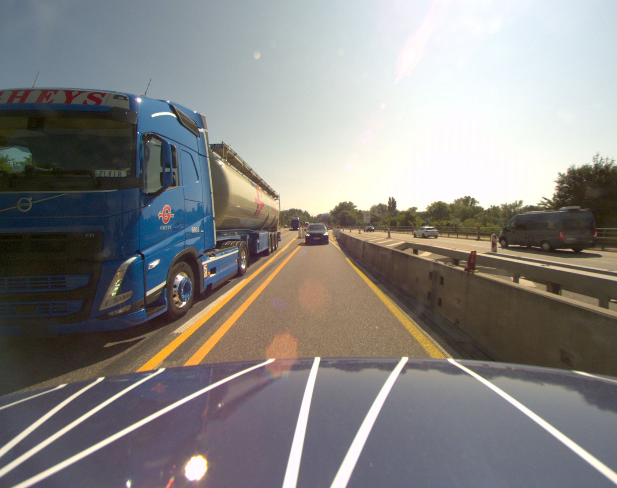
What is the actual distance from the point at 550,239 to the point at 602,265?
4.05 metres

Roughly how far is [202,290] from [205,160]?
270cm

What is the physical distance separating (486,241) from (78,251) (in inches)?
1207

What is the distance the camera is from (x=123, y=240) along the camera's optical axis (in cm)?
332

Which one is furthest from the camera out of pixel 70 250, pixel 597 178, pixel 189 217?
pixel 597 178

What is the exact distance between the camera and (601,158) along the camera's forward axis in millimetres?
19894

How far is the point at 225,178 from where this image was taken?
6.90 m

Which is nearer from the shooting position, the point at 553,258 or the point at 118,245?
the point at 118,245

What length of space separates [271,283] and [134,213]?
4942 mm

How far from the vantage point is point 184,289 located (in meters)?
4.64

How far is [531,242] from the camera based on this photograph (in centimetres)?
1607

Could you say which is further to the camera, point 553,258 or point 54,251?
point 553,258

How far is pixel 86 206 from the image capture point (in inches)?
129

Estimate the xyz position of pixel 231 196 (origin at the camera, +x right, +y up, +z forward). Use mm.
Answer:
(-2105, 1336, 7221)

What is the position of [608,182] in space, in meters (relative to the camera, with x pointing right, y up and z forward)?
(23.49, 4.80, 19.08)

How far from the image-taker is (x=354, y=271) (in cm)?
912

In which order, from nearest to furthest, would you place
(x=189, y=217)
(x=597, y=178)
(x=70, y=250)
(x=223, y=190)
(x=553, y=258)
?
(x=70, y=250) < (x=189, y=217) < (x=223, y=190) < (x=553, y=258) < (x=597, y=178)

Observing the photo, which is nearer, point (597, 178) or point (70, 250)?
point (70, 250)

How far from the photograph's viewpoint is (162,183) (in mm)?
3609

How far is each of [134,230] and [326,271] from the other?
6534mm

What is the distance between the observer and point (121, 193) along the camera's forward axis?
329 centimetres

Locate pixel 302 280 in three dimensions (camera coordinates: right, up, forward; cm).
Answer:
(-15, -109, 799)

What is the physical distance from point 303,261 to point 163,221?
838 centimetres
